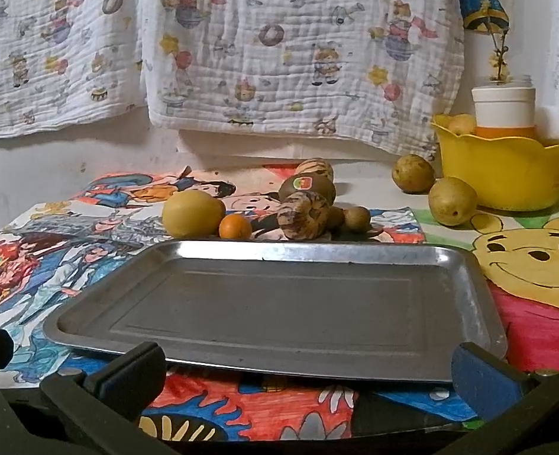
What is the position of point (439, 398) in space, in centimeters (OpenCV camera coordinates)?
(8.0, 8.6, 20.2)

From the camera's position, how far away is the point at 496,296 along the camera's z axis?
32.1 centimetres

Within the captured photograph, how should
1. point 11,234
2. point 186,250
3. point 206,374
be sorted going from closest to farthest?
point 206,374 < point 186,250 < point 11,234

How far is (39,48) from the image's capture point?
0.66 metres

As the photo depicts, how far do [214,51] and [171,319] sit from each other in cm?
43.1

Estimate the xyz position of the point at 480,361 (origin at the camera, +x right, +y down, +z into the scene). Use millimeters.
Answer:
(52, 35, 103)

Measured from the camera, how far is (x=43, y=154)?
74.1cm

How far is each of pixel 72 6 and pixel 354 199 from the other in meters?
0.57

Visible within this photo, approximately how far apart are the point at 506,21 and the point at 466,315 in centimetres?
51.2

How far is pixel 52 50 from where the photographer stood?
2.161ft

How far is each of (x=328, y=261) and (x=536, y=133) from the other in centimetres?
31.8

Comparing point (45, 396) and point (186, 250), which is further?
point (186, 250)

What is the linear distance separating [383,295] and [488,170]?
23.9cm

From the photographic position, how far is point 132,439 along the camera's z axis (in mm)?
64

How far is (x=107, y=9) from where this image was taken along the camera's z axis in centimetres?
60.0

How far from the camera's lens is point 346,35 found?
0.58 metres

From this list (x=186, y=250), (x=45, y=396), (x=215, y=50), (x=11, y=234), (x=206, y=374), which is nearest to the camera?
(x=45, y=396)

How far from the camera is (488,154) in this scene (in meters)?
0.45

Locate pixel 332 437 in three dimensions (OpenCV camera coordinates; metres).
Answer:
(0.024, 0.098, 0.189)

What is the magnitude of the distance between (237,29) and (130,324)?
461 millimetres

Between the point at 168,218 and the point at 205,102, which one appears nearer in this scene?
the point at 168,218

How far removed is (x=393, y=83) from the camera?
1.920 feet

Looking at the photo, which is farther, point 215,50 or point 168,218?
point 215,50
